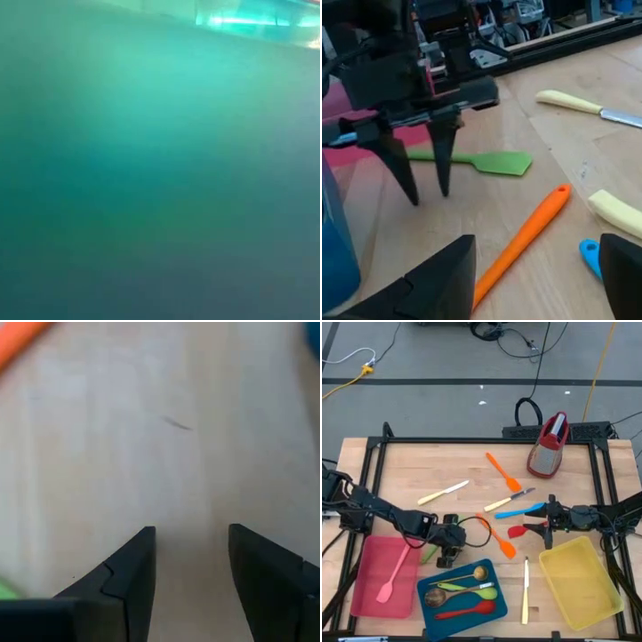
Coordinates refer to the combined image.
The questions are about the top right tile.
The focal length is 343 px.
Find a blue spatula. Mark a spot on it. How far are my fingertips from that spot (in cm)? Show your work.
Where the fingertips would meet: at (536, 247), depth ≈ 10.9 cm
Blue spatula: at (589, 256), depth ≈ 23.3 cm
Ahead = object depth − fingertip depth = 23.3 − 10.9 = 12.4 cm
Right of the fingertips ≈ 4.8 cm
Down from the fingertips ≈ 2.7 cm
Straight-line distance = √(ahead² + right² + down²) = √(12.4² + 4.8² + 2.7²) = 13.6 cm
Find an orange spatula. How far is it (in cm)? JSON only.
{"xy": [523, 235], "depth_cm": 26.3}
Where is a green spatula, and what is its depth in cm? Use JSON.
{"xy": [480, 162], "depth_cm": 37.6}
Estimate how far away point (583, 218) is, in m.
0.273
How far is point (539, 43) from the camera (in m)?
0.667
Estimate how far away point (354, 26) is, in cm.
27.3
